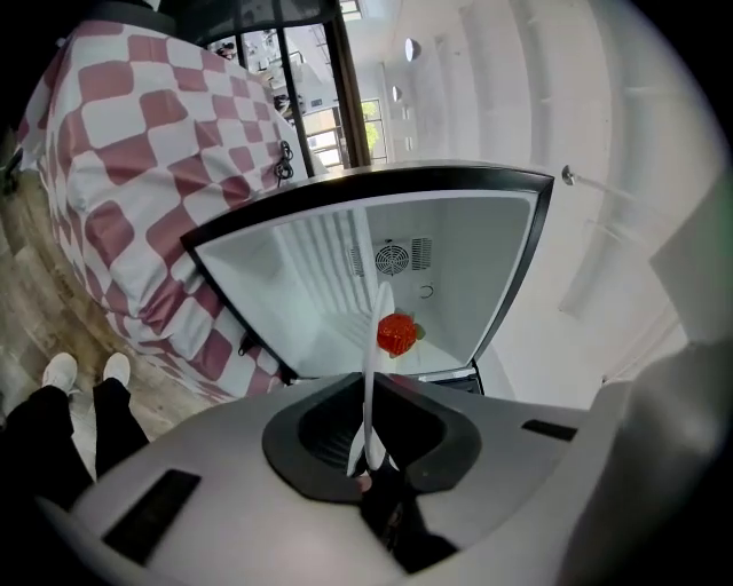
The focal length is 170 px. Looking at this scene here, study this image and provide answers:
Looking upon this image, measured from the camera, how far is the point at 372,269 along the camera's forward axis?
1.380ft

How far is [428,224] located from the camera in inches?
13.83

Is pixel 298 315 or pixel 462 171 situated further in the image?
pixel 298 315

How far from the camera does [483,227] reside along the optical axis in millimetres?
223

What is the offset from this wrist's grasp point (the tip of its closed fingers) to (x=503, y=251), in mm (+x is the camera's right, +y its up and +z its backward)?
(174, 107, -80)

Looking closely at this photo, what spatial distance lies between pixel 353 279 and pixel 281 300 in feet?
0.629

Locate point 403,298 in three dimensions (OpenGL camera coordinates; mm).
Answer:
(110, -18, -494)

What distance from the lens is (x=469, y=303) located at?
0.309 metres

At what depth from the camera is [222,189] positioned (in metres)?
0.243

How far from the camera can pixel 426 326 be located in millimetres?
448

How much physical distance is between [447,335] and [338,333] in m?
0.300

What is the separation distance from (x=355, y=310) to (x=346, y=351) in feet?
0.457

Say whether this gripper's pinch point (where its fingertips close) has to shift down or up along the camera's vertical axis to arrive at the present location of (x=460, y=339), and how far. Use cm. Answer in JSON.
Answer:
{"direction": "down", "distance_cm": 5.5}

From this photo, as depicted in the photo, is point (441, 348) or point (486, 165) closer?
point (486, 165)

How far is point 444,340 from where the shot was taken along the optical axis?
16.02 inches

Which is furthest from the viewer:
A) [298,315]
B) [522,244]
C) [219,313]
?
[298,315]

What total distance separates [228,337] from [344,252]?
30.3cm

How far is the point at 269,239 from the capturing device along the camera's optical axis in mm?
329

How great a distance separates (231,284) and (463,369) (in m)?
0.490

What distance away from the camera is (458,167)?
11.7 cm

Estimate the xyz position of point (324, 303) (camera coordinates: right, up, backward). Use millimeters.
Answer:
(-126, -36, -521)

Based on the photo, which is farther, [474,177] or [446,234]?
[446,234]

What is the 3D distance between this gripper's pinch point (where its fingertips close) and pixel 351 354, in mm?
342

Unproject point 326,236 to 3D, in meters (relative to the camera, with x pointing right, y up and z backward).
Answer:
(-0.089, 0.128, -0.380)

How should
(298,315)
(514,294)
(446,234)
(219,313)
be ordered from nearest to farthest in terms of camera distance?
1. (514,294)
2. (219,313)
3. (446,234)
4. (298,315)

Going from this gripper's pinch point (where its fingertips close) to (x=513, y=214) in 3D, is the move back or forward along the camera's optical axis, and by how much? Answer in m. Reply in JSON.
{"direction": "forward", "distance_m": 0.045}

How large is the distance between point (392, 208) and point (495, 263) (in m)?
0.221
